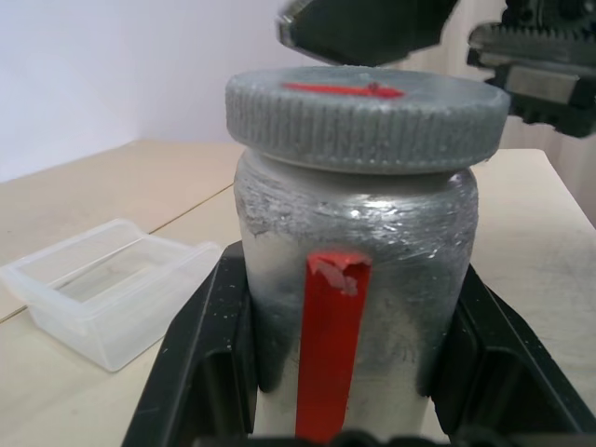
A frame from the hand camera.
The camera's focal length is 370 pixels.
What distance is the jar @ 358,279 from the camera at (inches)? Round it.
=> Around 2 in.
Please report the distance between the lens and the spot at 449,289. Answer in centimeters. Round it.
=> About 6 cm from the camera.
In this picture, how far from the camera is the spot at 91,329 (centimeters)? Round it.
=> Maybe 19 cm.
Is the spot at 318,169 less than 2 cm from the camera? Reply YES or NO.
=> NO
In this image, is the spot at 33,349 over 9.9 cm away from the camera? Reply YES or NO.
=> YES
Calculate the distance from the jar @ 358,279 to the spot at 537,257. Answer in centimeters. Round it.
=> Roughly 28 cm.
